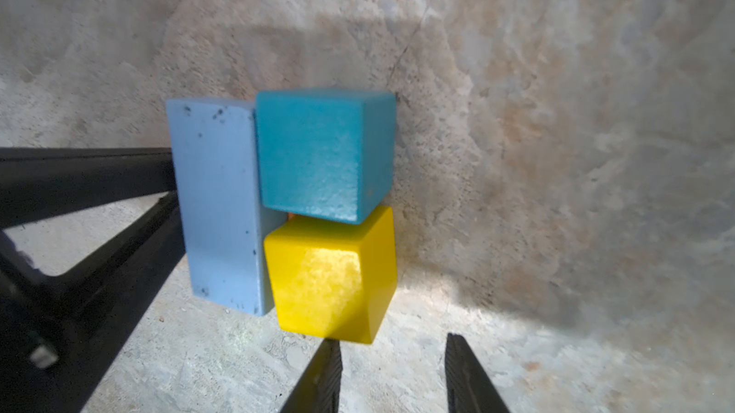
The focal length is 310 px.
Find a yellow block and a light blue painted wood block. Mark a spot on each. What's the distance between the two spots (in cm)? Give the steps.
Yellow block: at (329, 261), depth ~ 8.3 cm
Light blue painted wood block: at (229, 224), depth ~ 9.0 cm
Offset across the image ~ 3.2 cm
Depth offset = 9.0 - 8.3 = 0.7 cm
Straight-line distance = sqrt(offset across the image**2 + depth offset**2) = sqrt(3.2**2 + 0.7**2) = 3.3 cm
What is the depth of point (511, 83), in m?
0.087
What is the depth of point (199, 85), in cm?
11.7
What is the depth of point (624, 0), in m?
0.075
